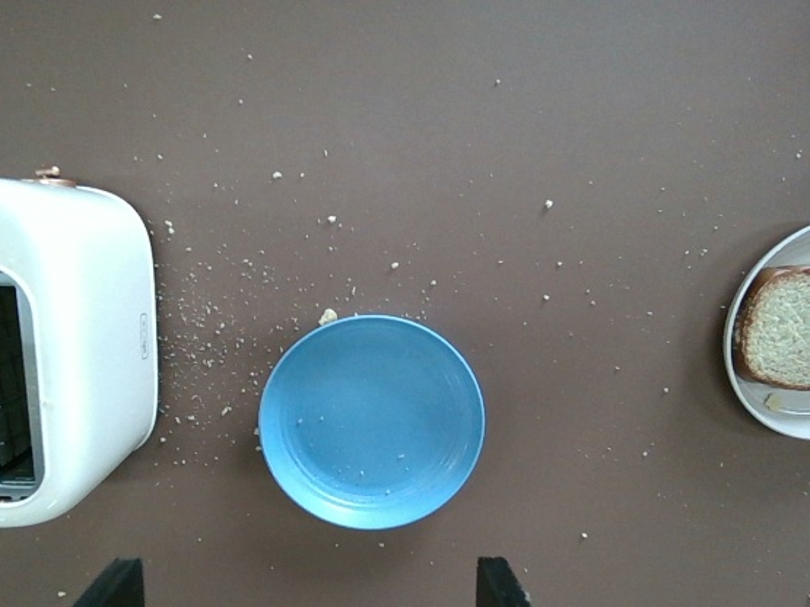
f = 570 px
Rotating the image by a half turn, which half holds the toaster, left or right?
Right.
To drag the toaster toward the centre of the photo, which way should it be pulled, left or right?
Right.
